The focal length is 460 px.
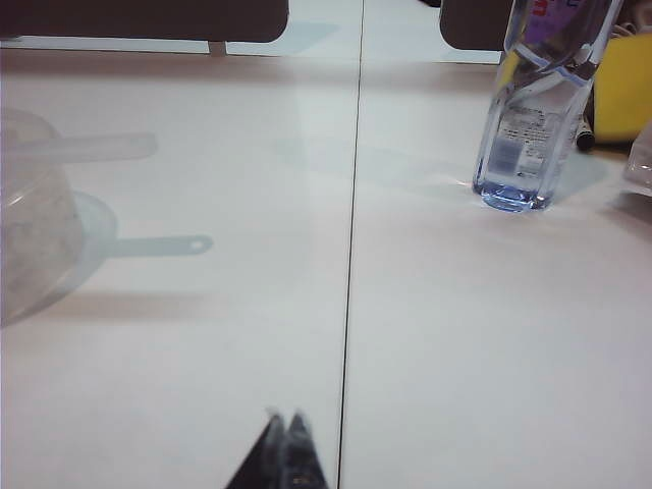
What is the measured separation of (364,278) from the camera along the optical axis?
30.4 centimetres

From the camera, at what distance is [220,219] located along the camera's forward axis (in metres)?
0.351

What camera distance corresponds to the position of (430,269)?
31.3 cm

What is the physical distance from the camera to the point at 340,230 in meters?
0.345

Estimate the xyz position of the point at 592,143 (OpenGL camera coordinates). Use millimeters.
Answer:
(254, 98, -455)

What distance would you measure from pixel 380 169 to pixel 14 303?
290 millimetres

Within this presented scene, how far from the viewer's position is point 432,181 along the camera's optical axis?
402 mm

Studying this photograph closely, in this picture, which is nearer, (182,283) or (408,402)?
(408,402)

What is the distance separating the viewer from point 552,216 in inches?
14.39

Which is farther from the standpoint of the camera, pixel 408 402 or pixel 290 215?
pixel 290 215

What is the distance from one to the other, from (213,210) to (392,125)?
0.742 ft

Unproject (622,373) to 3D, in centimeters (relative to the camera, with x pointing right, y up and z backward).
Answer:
(15.7, -7.0, -25.1)

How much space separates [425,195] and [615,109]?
0.212 meters

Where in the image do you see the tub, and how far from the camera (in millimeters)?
(31, 234), 263 millimeters

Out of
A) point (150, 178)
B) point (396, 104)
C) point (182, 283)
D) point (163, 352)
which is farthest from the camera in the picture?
point (396, 104)

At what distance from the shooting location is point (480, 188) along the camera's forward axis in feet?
1.246

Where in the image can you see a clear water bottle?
[535,112]

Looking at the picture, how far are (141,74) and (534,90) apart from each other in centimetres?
47.9

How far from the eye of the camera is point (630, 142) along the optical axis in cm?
44.7
